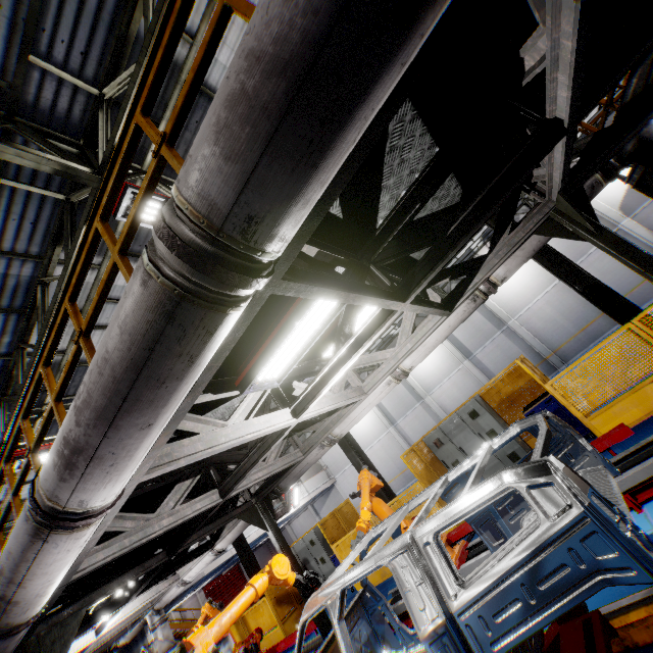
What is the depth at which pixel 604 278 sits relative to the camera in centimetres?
1925

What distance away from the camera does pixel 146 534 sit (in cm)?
404

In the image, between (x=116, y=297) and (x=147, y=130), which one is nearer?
(x=147, y=130)

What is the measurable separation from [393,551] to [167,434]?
6.60 feet

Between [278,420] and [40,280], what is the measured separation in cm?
613

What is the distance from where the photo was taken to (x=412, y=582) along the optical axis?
8.15 ft

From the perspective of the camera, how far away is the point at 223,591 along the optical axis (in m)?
28.7

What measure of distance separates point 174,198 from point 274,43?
0.60 metres

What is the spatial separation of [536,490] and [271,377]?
273 cm

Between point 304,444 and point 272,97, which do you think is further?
point 304,444

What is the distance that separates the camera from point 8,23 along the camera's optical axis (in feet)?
13.8

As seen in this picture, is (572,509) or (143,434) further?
(572,509)

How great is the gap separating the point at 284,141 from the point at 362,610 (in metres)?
5.73

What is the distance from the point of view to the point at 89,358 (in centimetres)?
303

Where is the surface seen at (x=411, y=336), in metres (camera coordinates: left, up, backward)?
(-1.40, -0.16, -5.36)

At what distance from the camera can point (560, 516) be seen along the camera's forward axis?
192cm

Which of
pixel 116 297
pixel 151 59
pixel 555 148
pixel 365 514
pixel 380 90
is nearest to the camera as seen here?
pixel 380 90

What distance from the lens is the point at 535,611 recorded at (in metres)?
1.98

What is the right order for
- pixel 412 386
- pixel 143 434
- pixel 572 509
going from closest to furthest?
pixel 143 434
pixel 572 509
pixel 412 386

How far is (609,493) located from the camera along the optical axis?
8.83 feet

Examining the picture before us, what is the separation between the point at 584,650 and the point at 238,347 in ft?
12.9

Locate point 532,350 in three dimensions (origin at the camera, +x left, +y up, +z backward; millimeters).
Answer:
(-13361, -1558, -21219)

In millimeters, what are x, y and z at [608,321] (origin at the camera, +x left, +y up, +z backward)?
(-16525, 269, -19125)
